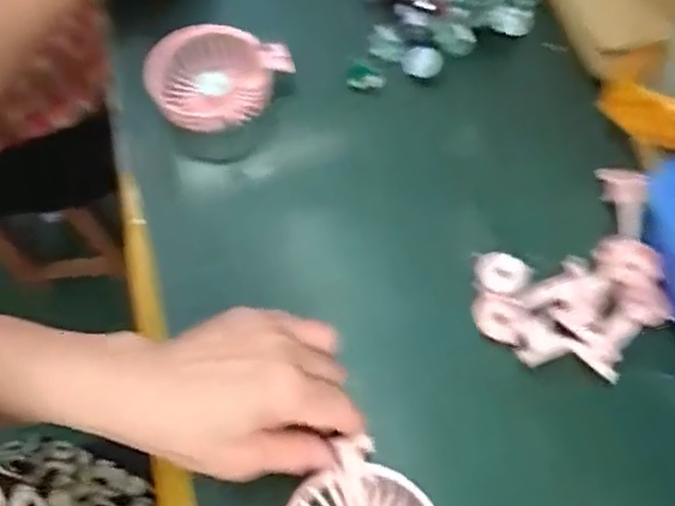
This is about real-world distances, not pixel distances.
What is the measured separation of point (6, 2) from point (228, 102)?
212 millimetres

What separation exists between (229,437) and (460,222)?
25.0 centimetres

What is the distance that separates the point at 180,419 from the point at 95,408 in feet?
0.14

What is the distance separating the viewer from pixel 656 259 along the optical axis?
17.11 inches

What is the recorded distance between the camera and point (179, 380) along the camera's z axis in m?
0.34

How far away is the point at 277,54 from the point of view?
533 mm

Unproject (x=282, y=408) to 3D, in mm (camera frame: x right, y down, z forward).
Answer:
(-28, 77, 338)

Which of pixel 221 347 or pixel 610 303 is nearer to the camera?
pixel 221 347

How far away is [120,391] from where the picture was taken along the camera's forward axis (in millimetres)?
335

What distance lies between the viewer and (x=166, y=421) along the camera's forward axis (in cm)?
33.7

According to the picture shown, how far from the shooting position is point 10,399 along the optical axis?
1.112ft

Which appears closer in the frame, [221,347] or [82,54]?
[221,347]

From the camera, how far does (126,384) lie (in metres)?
0.33

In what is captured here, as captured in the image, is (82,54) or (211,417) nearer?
(211,417)

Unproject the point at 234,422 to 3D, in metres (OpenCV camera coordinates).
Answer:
(-0.052, 0.084, 0.338)

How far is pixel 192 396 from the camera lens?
33.6 centimetres

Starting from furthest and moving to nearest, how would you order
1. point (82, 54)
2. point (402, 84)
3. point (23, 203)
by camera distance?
point (23, 203), point (82, 54), point (402, 84)

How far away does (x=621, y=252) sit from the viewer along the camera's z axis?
0.44 metres

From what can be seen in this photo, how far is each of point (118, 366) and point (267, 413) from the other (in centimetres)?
7.9

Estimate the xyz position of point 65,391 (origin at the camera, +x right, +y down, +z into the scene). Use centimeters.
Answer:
(-13.6, 6.9, 33.6)

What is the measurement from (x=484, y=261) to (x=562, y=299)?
5.6 centimetres

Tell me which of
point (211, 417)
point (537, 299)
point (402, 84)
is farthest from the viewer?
point (402, 84)

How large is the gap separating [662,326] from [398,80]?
11.06 inches
